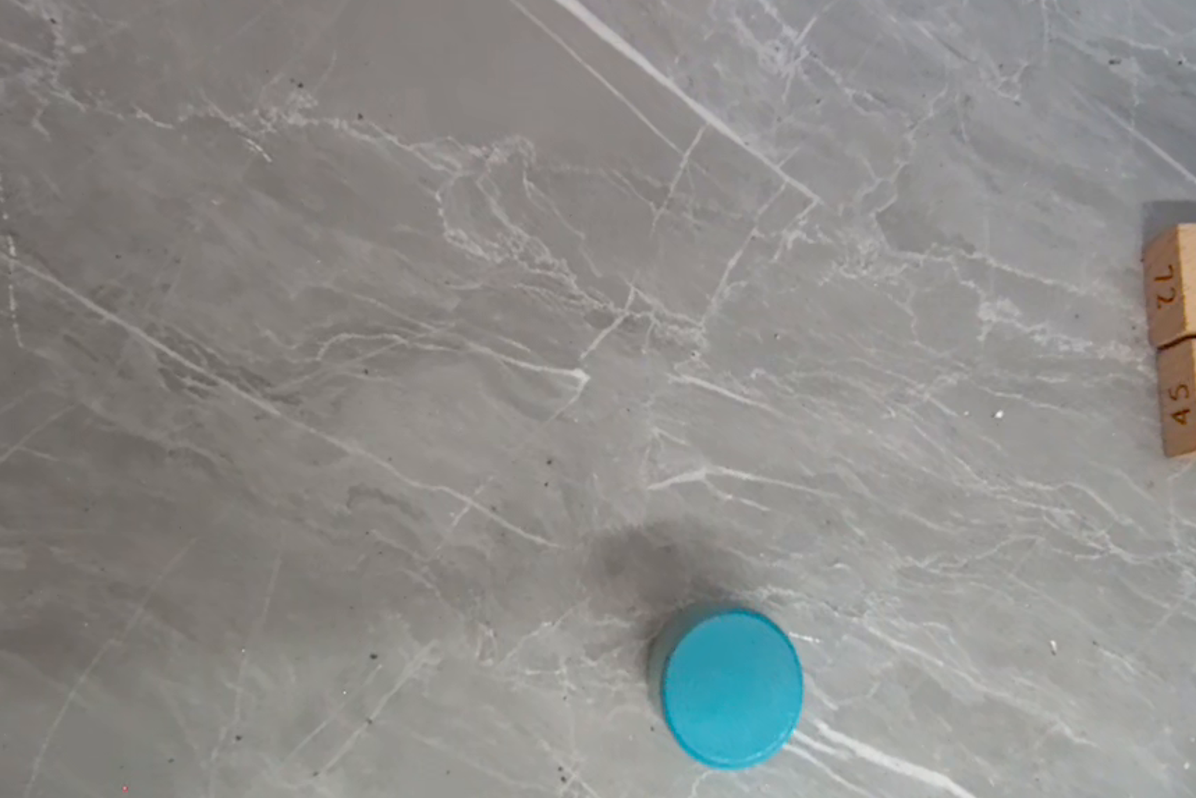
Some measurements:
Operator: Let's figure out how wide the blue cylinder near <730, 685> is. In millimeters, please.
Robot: ~29 mm
